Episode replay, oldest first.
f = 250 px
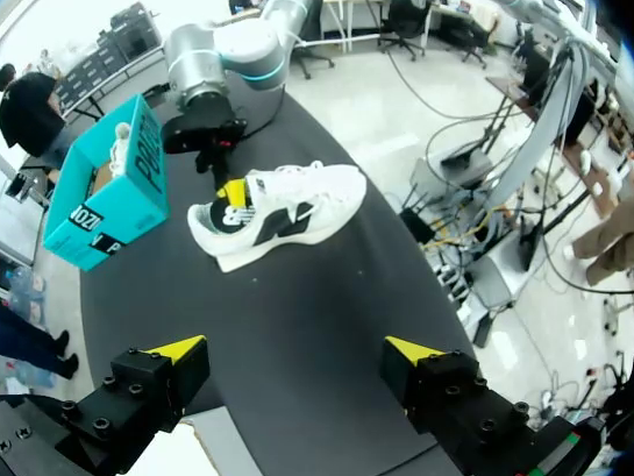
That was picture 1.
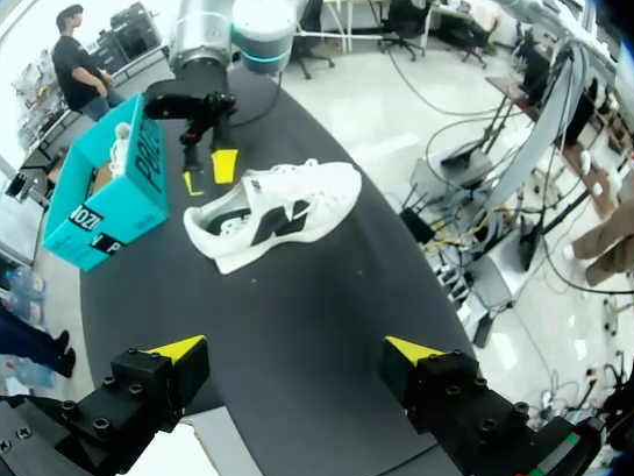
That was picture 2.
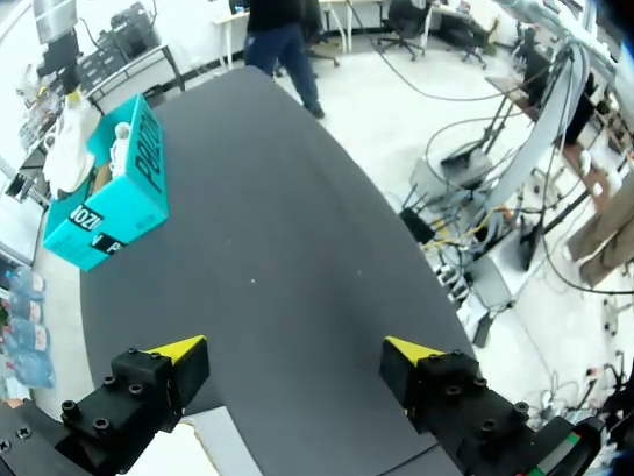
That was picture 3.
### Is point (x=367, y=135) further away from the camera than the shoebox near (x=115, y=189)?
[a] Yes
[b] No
a

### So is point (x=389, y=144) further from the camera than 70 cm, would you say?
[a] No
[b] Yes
b

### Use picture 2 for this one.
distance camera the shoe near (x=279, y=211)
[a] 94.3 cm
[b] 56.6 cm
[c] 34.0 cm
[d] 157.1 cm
c

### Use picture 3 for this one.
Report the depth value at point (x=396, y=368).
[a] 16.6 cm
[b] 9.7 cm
b

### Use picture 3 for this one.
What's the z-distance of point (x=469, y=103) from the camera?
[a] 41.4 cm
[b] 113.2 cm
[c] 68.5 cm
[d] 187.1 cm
d

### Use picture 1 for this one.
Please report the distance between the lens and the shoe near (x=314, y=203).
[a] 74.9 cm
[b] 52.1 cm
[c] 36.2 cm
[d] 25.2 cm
c

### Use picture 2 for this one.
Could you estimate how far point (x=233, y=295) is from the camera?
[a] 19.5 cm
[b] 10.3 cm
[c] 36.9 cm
c

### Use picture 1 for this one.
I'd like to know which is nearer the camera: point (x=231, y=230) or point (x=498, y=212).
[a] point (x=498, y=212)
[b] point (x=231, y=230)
b

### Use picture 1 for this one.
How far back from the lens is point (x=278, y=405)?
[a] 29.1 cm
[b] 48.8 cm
a

